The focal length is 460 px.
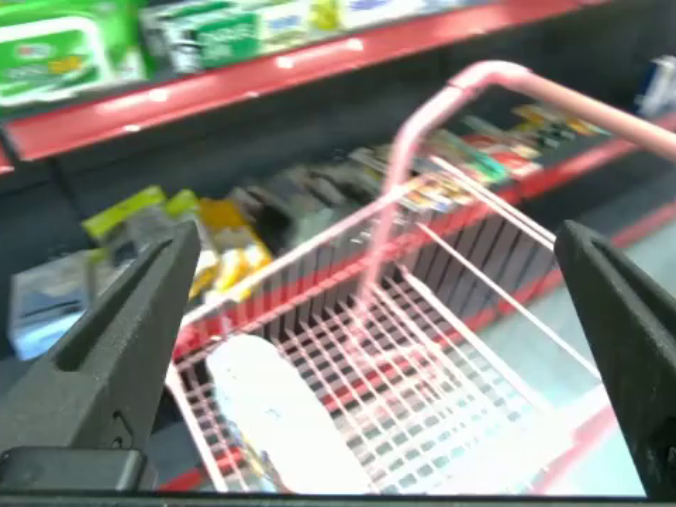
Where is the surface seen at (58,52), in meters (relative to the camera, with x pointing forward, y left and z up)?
(0.451, 0.277, 0.200)

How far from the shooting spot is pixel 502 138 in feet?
3.444

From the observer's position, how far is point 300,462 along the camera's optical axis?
1.489 feet

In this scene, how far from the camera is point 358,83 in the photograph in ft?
3.216

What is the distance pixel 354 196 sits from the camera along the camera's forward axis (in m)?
0.901

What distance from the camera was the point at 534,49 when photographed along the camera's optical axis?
1.164 m

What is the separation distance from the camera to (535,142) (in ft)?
3.426

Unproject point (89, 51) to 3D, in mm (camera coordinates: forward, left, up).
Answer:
(467, 255, 208)

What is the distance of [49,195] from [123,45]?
443mm

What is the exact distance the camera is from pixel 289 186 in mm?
912

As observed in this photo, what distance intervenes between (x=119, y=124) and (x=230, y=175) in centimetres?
45.1

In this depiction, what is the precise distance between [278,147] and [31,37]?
1.878 feet

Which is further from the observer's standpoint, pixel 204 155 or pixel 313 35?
pixel 204 155

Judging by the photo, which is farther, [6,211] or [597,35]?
[597,35]

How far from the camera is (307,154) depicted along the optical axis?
102.7 cm

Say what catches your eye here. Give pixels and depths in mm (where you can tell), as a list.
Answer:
- cart (455, 324)
- white pack (266, 409): 490 mm

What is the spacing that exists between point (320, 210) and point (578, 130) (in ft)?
2.253
